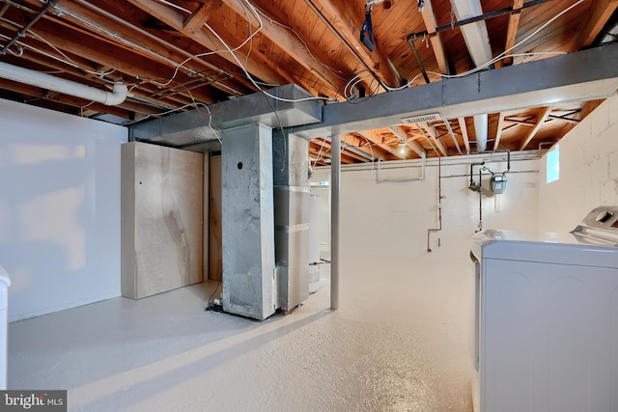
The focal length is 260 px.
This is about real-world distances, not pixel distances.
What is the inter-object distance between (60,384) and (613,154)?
4253 mm

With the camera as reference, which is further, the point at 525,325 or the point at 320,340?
the point at 320,340

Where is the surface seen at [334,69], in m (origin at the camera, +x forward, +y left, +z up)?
(2.43, -0.23, 1.25)

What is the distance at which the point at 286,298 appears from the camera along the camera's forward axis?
2877mm

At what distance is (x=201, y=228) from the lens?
3988mm

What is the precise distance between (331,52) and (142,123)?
2.63 meters

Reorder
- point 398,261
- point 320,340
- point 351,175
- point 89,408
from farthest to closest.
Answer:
point 351,175 → point 398,261 → point 320,340 → point 89,408

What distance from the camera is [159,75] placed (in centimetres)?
239

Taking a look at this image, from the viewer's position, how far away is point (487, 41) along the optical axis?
1752mm

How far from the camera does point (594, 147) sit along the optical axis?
2338 mm

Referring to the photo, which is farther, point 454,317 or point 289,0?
point 454,317

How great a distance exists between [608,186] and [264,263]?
2994 mm

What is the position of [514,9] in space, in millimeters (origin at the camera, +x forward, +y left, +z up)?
(1443, -1119, 1074)

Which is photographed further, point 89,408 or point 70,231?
point 70,231

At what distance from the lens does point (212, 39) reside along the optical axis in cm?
187

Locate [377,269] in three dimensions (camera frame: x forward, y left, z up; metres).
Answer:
(4.70, -1.21, -1.13)

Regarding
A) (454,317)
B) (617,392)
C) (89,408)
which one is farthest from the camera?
(454,317)

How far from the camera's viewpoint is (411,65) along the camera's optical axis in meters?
2.40

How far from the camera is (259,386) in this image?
1734mm

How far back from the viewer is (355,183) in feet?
20.6

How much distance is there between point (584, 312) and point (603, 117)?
207cm

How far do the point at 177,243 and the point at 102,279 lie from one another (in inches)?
35.4

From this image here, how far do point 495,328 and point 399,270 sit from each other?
3.61 m
